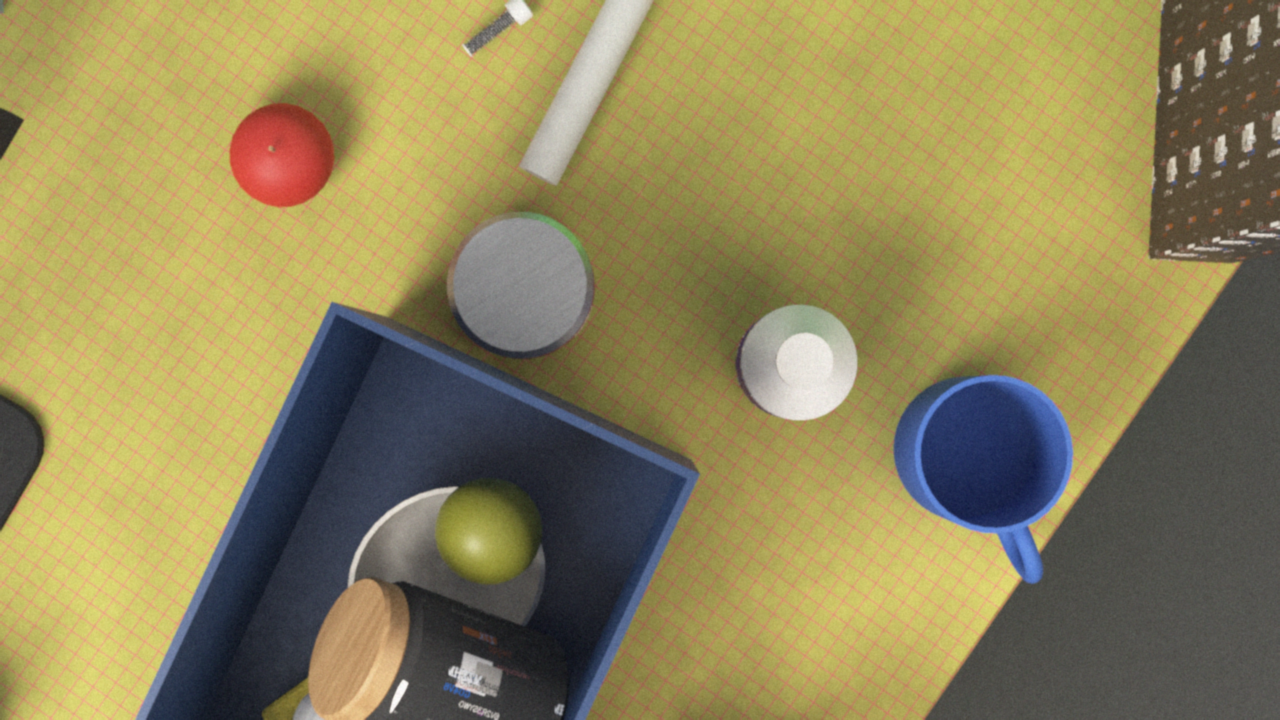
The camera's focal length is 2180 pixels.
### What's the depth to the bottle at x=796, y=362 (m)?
1.15 m

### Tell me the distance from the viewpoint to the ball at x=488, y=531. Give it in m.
1.16 m

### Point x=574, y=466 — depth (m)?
1.29 m

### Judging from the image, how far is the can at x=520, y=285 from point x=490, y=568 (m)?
0.18 m

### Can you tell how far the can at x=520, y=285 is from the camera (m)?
1.26 m

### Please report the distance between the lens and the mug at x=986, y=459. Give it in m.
1.28 m

